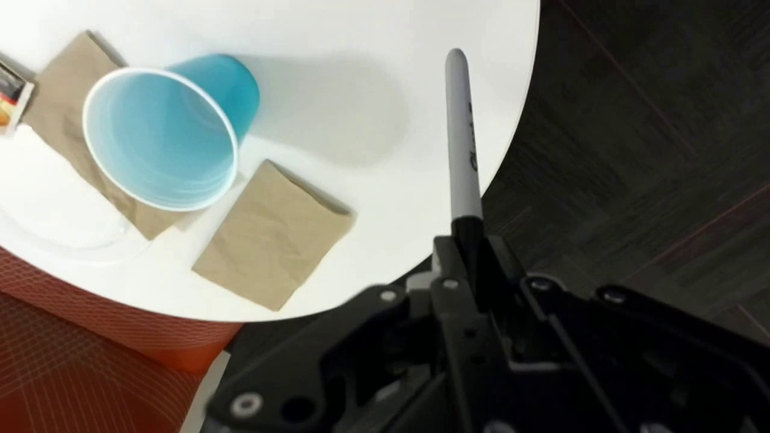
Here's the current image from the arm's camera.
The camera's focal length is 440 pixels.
If the marker pen @ x=462, y=135 and the teal-blue cup @ x=171, y=135 were accidentally swapped, on which side of the marker pen @ x=462, y=135 would the teal-blue cup @ x=171, y=135 then be, right or left?
right
Which way could the teal-blue cup @ x=171, y=135 slide in the image and risk hitting the marker pen @ x=462, y=135, right or left?
right
